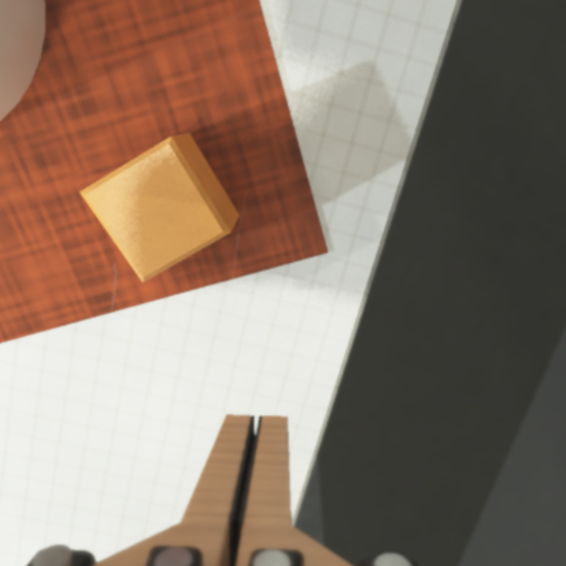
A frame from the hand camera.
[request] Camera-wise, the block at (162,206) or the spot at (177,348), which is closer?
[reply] block at (162,206)
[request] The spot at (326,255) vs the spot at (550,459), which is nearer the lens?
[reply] spot at (326,255)
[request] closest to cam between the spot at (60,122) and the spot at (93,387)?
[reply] spot at (60,122)
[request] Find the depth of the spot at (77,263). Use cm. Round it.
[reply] 20
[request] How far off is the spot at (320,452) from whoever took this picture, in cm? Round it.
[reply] 85
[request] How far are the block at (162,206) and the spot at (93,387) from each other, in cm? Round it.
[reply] 9
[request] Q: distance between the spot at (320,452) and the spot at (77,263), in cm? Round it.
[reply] 72
